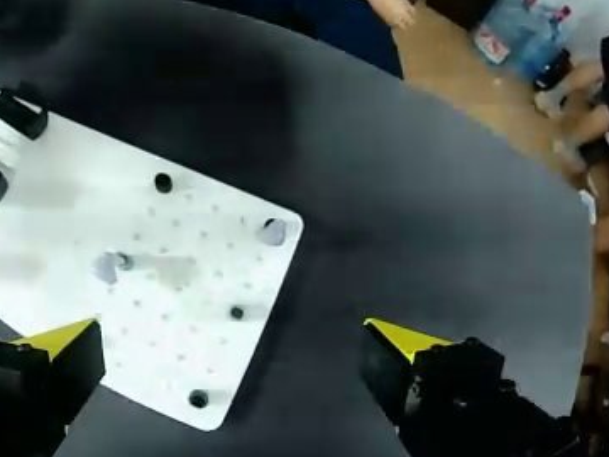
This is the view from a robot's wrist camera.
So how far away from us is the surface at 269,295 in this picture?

That's 23.1 centimeters.

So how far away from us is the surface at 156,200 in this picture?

That's 22.8 centimeters.

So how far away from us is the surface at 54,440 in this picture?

That's 5.8 centimeters.

